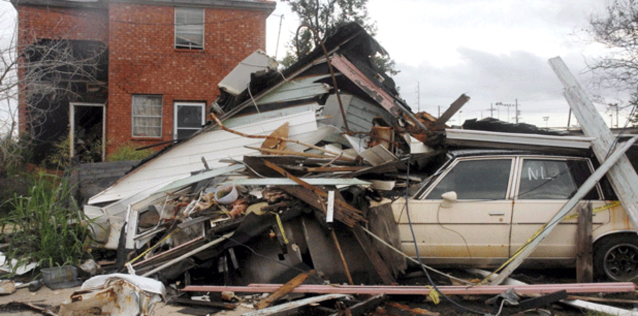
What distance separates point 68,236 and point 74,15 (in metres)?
11.6

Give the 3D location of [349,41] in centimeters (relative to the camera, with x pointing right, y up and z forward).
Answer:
(53, 205, 904)

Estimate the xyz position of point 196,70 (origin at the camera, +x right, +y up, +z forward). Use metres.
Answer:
(-3.88, 2.75, 16.14)

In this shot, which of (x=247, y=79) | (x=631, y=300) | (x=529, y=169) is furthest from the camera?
(x=247, y=79)

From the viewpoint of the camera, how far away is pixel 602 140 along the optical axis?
5844 millimetres

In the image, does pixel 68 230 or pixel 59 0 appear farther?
pixel 59 0

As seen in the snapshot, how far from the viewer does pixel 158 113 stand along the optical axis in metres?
16.1

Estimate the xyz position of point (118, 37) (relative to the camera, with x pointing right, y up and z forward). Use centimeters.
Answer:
(-612, 367, 1556)

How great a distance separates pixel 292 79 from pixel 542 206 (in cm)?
522

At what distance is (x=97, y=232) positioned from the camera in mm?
7094

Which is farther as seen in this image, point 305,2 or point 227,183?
point 305,2

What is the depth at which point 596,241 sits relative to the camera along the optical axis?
220 inches

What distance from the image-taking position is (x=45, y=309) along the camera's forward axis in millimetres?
5102

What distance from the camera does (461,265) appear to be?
18.9 feet

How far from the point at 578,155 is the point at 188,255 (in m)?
4.57

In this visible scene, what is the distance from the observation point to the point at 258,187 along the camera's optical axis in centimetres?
655

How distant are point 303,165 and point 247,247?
1.62m

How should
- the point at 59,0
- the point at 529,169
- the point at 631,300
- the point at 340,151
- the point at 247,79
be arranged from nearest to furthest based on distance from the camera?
the point at 631,300 < the point at 529,169 < the point at 340,151 < the point at 247,79 < the point at 59,0

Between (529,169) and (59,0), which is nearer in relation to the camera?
(529,169)

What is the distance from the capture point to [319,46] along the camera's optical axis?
899 cm

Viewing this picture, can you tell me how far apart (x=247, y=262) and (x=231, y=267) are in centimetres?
19

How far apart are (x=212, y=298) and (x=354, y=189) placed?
1.99 meters

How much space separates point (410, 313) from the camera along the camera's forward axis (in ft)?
15.8
